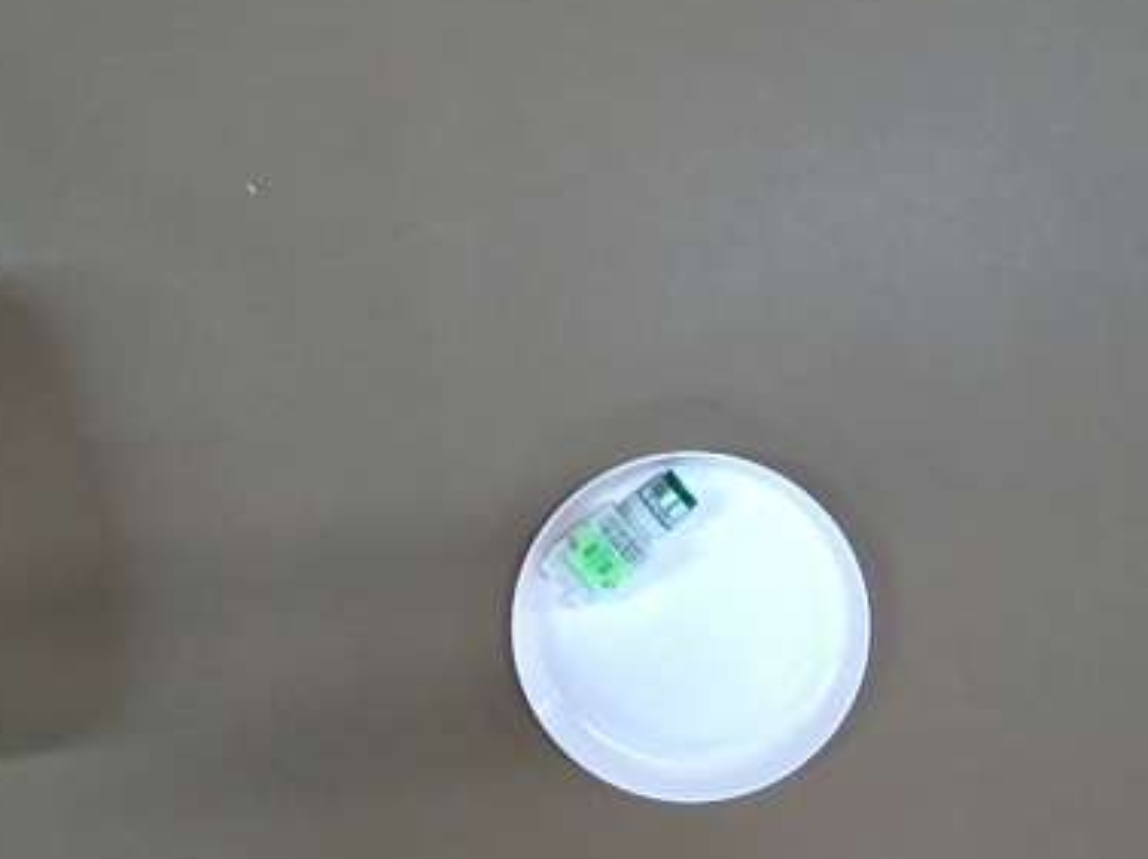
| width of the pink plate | 184 millimeters. |
